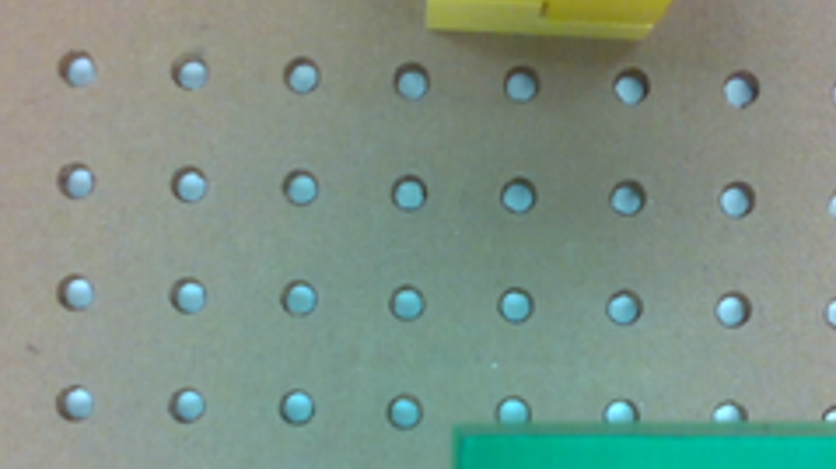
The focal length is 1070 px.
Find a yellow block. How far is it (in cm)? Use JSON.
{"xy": [617, 8], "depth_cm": 22.8}
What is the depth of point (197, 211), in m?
0.246
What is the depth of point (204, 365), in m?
0.248
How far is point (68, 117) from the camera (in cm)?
24.5
